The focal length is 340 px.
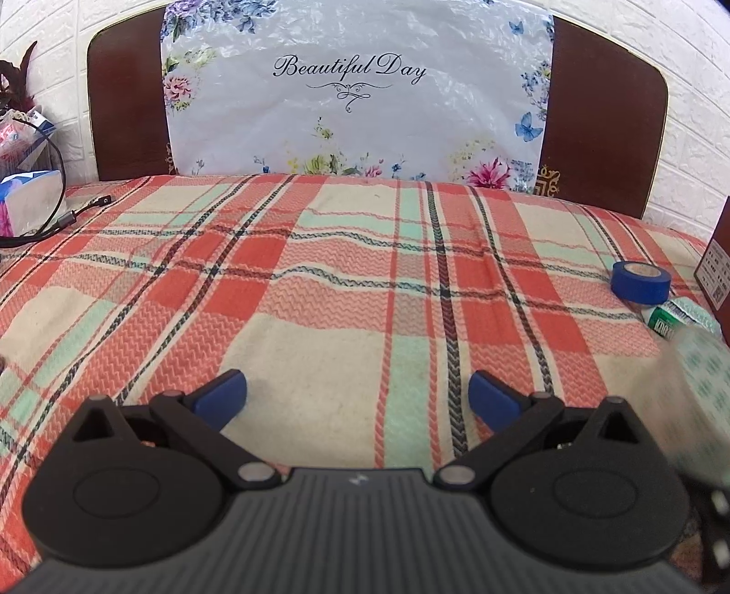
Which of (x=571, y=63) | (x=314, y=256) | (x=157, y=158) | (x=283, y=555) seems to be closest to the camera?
(x=283, y=555)

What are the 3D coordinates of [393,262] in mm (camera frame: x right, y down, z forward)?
(25, -21, 221)

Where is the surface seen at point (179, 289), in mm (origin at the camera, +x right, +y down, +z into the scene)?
(-108, -3, 191)

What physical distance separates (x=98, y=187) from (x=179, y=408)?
468 mm

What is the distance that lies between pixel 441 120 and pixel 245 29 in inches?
9.91

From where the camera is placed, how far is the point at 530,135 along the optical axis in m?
0.33

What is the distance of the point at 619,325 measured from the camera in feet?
0.60

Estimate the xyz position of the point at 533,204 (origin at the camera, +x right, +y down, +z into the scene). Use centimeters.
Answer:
(19.1, -9.7, 32.1)

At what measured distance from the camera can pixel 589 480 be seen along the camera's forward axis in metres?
0.05

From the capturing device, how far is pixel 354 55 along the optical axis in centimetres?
30.3

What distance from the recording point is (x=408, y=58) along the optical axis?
301 millimetres

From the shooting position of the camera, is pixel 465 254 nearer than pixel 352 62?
Yes

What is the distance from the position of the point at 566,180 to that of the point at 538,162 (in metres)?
0.05

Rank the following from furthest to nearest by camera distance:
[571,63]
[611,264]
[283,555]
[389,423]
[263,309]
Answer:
[571,63], [611,264], [263,309], [389,423], [283,555]

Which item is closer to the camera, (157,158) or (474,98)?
(474,98)

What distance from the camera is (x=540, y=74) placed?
0.29m

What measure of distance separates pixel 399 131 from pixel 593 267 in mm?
249

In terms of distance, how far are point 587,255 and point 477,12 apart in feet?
0.93

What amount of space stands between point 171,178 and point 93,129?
20.9 cm

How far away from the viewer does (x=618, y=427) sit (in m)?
0.07

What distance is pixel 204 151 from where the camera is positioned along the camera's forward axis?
1.248 ft

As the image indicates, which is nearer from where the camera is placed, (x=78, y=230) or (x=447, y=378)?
(x=447, y=378)

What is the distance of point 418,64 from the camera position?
30.4cm
